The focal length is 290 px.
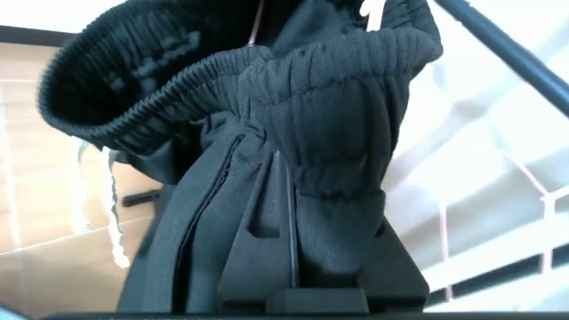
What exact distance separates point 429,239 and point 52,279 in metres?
1.22

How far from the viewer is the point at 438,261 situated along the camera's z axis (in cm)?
68.3

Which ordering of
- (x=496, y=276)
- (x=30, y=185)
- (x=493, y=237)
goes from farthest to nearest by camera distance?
(x=30, y=185)
(x=493, y=237)
(x=496, y=276)

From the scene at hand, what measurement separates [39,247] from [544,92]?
1420 millimetres

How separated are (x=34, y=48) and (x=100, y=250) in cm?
106.6

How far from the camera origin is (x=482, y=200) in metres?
0.60

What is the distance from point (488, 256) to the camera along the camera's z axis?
23.47 inches

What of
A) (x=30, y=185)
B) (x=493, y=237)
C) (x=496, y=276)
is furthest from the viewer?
(x=30, y=185)

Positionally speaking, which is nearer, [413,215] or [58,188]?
[413,215]

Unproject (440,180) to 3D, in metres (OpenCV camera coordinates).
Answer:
(0.368, 0.043, 0.668)

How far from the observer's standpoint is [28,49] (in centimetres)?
136.0

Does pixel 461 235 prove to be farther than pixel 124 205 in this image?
No

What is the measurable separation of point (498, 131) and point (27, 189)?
4.970 ft

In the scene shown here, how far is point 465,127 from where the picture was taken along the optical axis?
59.8 cm

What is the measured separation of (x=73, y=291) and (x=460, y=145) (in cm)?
127.3

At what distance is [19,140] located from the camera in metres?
1.14

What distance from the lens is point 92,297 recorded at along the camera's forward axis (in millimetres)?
1004

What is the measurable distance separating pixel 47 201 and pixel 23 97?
508 millimetres

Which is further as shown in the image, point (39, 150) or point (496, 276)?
point (39, 150)

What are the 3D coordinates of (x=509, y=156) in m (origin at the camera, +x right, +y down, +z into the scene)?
(0.434, -0.011, 0.543)

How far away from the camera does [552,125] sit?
49.2 cm

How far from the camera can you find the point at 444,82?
2.061ft

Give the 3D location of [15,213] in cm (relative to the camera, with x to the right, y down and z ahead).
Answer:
(-97.6, 19.0, 103.3)
